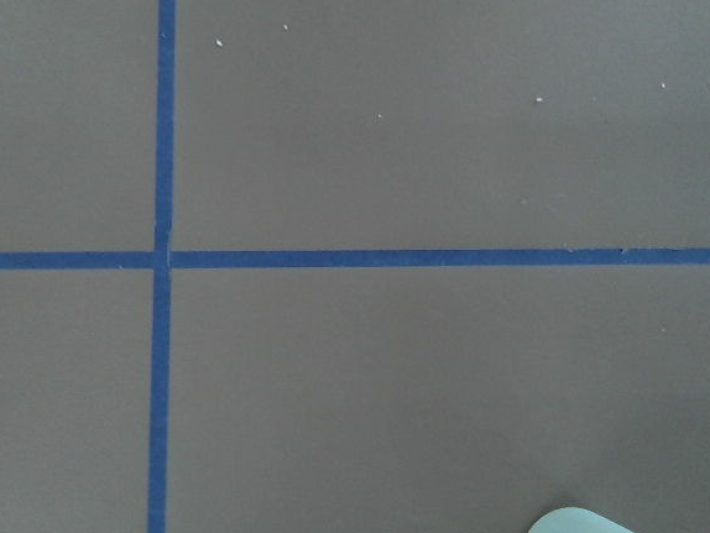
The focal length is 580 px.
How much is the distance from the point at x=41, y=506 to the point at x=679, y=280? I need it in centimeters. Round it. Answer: 38 centimetres
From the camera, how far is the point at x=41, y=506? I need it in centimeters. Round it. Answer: 31 centimetres
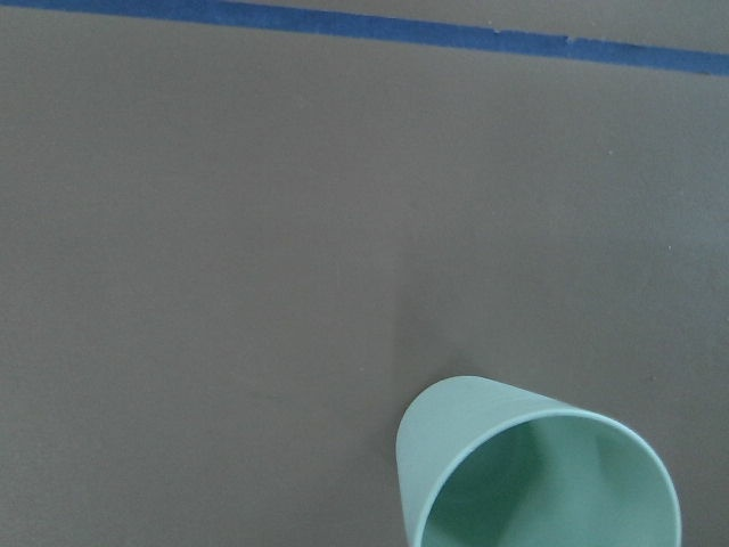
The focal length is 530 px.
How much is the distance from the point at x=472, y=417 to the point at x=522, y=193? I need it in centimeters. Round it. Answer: 11 centimetres
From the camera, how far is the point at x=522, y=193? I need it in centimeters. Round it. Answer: 22 centimetres
